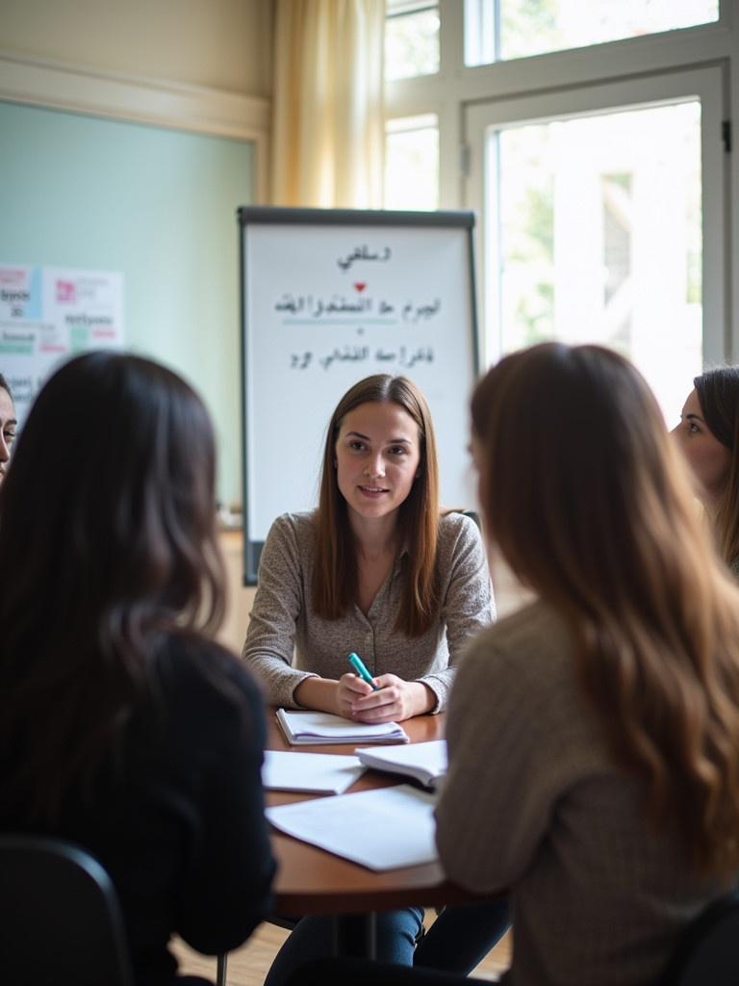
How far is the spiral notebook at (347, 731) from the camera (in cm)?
181.2
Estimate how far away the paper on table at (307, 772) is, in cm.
161.0
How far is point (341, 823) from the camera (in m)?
1.411
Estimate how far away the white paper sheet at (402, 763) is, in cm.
160.7
